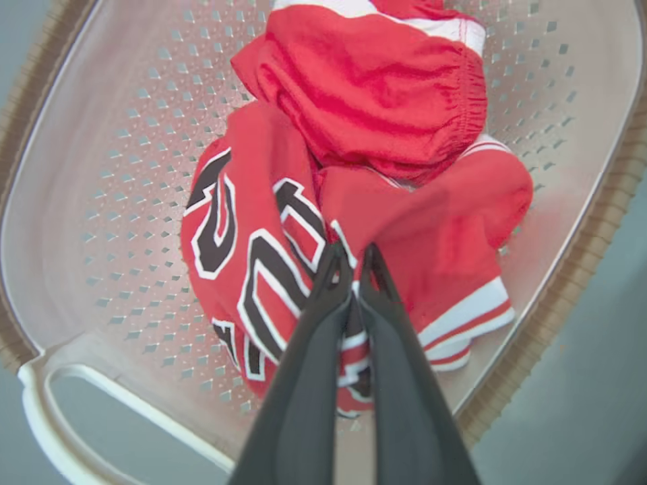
Depth-wise, of the spot at <54, 297> and the spot at <7, 463>, the nearer is the spot at <54, 297>.
The distance from the camera to the spot at <594, 294> is 27.4cm.
The 3D distance between the spot at <183, 71> and the spot at <54, 297> comes to 13.7cm.
The distance from the camera to the spot at <561, 215> is 15.5cm.
The distance from the camera to the spot at <530, 455> is 29.4cm.
The distance from the camera to the spot at <490, 403> is 13.9cm.
